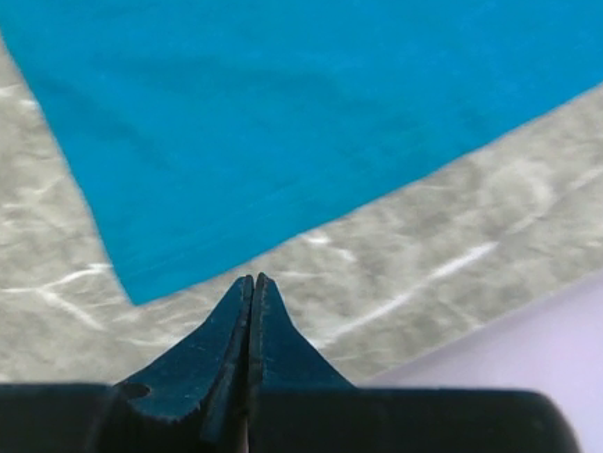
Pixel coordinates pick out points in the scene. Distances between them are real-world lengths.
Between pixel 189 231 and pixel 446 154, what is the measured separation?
0.107m

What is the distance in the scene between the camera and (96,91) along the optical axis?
0.607 feet

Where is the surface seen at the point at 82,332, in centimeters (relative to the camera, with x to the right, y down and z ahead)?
(-8.9, 4.3, 21.7)

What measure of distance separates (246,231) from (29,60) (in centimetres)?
9.8

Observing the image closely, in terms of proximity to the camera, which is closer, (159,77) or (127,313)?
(159,77)

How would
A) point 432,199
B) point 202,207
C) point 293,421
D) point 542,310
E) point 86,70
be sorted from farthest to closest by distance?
point 542,310
point 432,199
point 202,207
point 86,70
point 293,421

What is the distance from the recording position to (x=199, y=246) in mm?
214

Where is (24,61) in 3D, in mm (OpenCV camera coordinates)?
(-93, -55, 177)

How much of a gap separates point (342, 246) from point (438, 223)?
43 mm

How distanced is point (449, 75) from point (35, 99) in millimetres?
152

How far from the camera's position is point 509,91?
0.727 feet

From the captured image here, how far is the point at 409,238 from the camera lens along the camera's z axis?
0.236 m

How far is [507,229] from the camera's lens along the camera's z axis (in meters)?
0.247

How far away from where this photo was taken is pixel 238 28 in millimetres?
189

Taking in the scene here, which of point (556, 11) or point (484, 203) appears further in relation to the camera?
point (484, 203)

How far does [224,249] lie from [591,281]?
179 millimetres

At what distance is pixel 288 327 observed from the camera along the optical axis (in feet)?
0.353

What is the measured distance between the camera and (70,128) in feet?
0.615

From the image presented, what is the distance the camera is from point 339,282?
9.30 inches

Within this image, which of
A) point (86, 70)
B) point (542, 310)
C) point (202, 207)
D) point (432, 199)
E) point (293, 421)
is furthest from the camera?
point (542, 310)

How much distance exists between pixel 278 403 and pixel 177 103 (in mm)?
174

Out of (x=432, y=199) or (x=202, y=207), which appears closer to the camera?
(x=202, y=207)

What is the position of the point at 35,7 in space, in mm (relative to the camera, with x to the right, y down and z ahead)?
(-87, -71, 172)
